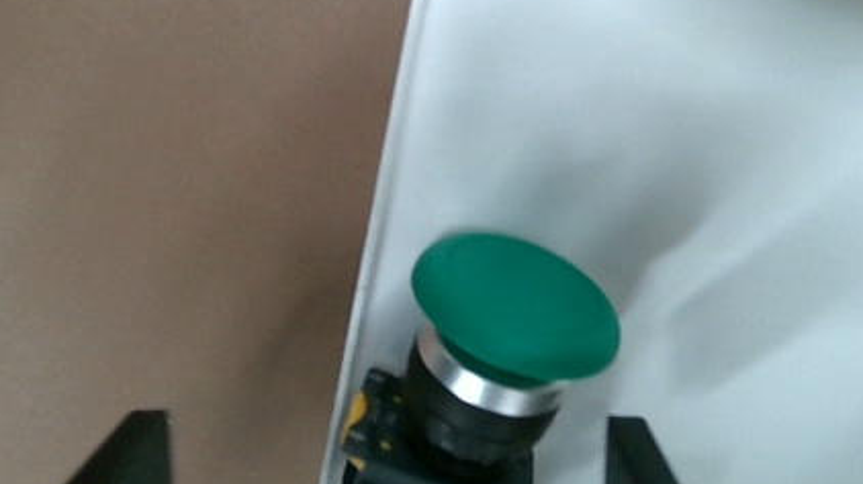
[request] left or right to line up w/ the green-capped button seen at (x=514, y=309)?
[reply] right
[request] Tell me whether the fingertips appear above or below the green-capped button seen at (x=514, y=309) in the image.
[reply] below
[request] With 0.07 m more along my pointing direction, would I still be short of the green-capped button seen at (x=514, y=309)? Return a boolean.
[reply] false
